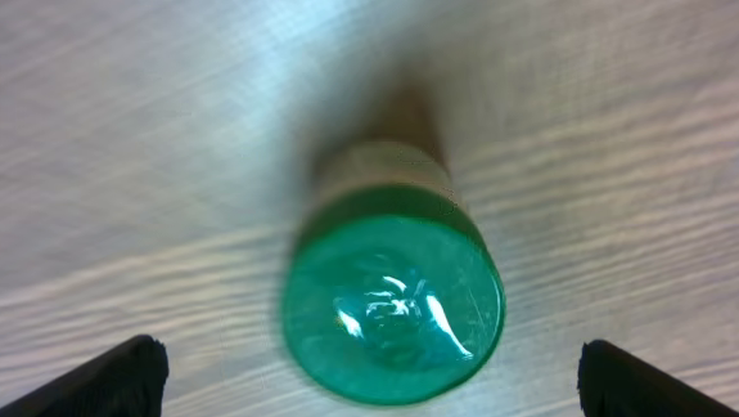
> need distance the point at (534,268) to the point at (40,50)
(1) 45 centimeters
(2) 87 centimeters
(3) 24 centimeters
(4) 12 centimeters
(3)
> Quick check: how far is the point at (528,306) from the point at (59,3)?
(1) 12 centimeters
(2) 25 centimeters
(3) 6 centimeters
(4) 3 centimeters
(2)
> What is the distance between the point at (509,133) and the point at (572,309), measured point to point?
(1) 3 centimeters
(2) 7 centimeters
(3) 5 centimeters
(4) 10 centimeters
(4)
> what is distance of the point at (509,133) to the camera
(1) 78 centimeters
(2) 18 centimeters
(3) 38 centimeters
(2)
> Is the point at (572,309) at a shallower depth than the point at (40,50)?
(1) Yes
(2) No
(2)
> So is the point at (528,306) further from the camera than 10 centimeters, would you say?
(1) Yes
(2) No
(1)
